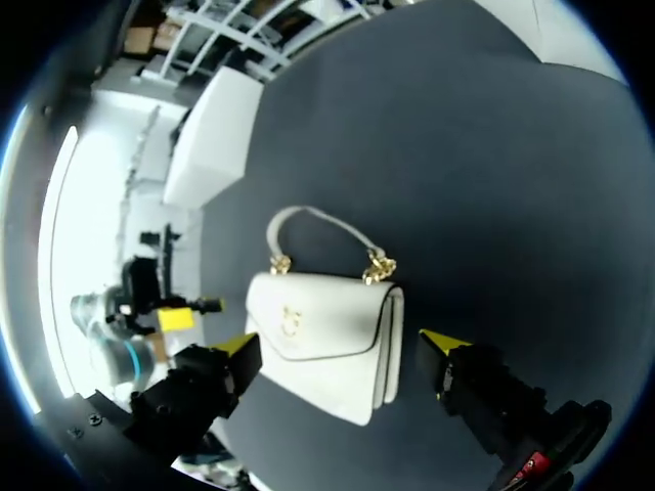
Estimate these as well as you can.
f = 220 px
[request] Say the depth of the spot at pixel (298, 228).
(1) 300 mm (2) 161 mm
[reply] (1)
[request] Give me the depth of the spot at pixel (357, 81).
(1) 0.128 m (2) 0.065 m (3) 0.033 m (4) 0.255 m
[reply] (4)
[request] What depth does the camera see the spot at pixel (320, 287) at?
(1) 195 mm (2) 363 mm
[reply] (1)
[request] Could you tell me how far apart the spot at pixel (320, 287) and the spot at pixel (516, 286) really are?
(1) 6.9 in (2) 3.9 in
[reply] (1)
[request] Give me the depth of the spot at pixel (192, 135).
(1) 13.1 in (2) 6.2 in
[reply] (1)
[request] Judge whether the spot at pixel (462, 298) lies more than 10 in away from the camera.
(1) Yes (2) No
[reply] (2)
